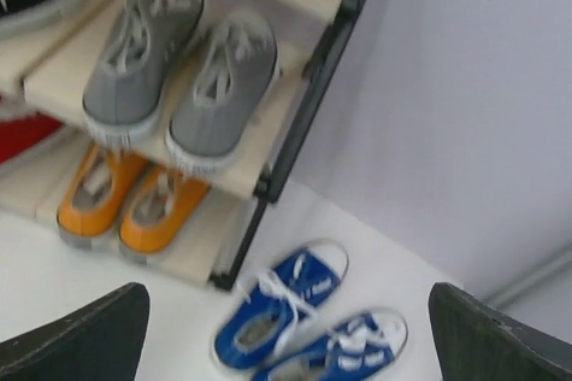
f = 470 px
(1) If the wrist camera rolled 180 degrees about its lens axis, on which side of the grey shoe located at [157, 30] would the outer blue shoe located at [279, 305] appear, right or left?
(A) left
(B) right
Solution: A
(2) If the image were rotated 180 degrees in its own plane, which side of the grey shoe located at [157, 30] would the outer blue shoe located at [279, 305] be on, left or right?
(A) right
(B) left
Solution: B
